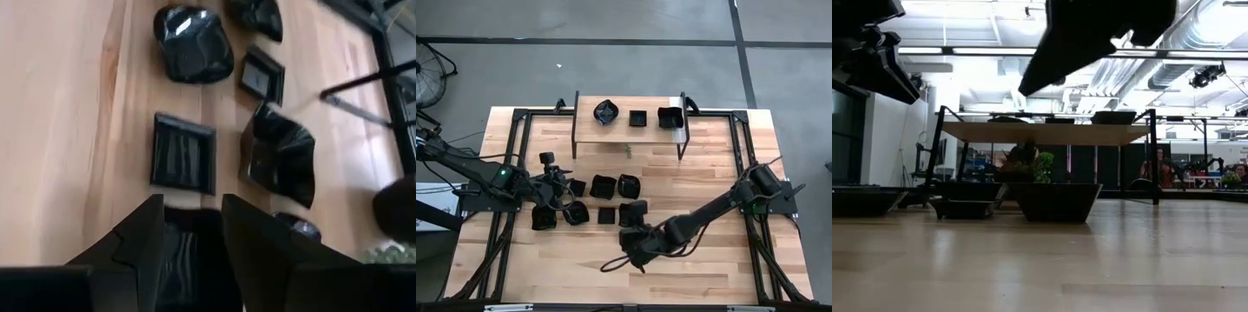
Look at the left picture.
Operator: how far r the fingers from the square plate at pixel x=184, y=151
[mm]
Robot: 139 millimeters
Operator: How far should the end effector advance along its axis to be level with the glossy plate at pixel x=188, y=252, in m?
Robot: 0.089 meters
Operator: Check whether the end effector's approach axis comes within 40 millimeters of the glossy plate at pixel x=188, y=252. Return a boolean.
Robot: false
